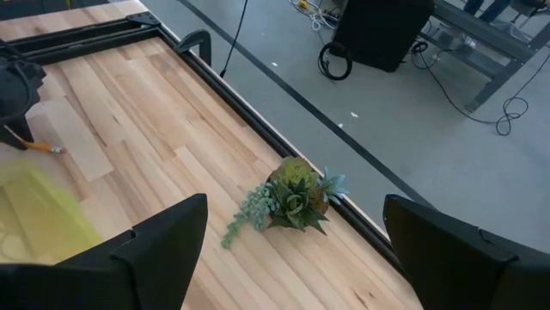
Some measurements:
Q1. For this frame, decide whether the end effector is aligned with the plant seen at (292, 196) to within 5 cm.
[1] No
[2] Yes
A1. [1]

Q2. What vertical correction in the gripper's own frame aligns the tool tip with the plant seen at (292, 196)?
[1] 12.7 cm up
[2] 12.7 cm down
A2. [2]

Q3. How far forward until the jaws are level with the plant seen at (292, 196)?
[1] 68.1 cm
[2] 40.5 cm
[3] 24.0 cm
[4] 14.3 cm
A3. [3]

